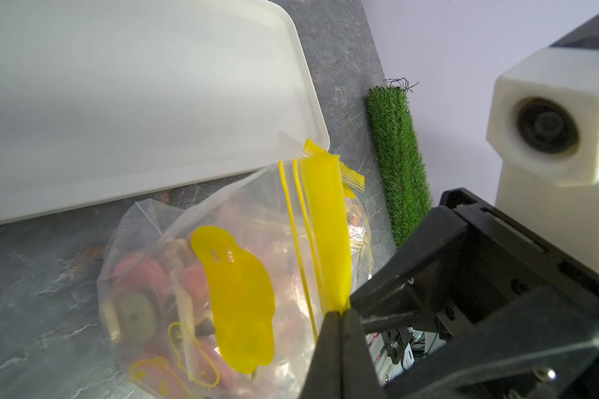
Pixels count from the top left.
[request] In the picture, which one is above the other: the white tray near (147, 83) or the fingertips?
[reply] the white tray near (147, 83)
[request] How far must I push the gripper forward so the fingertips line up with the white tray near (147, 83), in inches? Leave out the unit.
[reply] 7.5
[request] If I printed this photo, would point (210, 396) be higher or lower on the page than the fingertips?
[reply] lower
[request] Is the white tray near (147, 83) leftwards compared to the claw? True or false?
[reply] true
